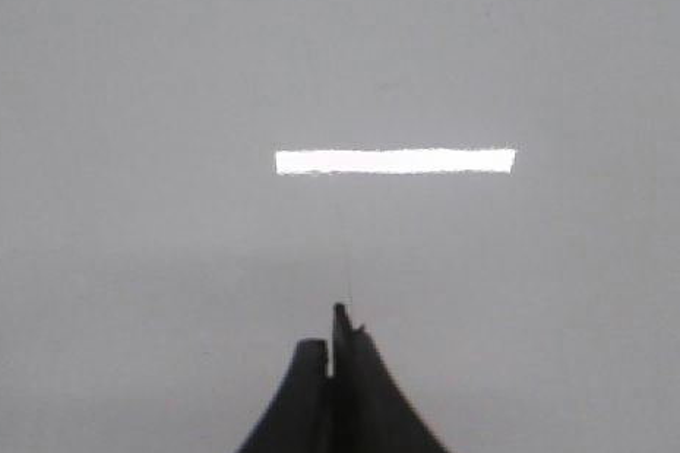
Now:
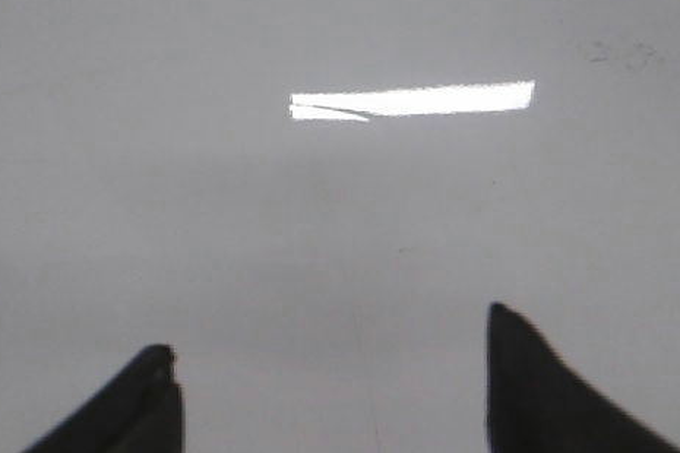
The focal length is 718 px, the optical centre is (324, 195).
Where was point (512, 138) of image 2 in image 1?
out of view
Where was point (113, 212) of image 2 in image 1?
[62, 35]
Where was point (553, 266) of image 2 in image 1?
[552, 101]
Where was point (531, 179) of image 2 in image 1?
[528, 6]
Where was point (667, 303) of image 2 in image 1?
[678, 142]
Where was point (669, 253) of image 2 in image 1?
[679, 89]
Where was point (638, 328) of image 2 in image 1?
[646, 169]
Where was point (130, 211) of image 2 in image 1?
[81, 33]
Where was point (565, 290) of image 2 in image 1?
[565, 126]
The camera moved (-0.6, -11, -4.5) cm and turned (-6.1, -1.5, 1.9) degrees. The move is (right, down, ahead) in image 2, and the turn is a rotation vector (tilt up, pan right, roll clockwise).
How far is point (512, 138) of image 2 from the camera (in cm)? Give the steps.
Same point in image 1: out of view, so can't triangulate
Depth by eye ≈ 34.7 cm
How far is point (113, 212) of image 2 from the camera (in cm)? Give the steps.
Same point in image 1: (62, 35)
Lens distortion: small
With the camera's turn undone = (62, 35) rotated by (6.1, 1.5, -1.9) degrees = (69, -37)
Disparity in y = -37 - 212 = -249 px
Pixels from centre = -37 - 195 = -232 px
Depth = (focal length * move down - pixels from centre * move ahead) / disparity = (718 * (-11) - (-232) * (-4.5)) / (-249) = (-7898 - 1044) / (-249) = -8942 / (-249) = 35.9 cm
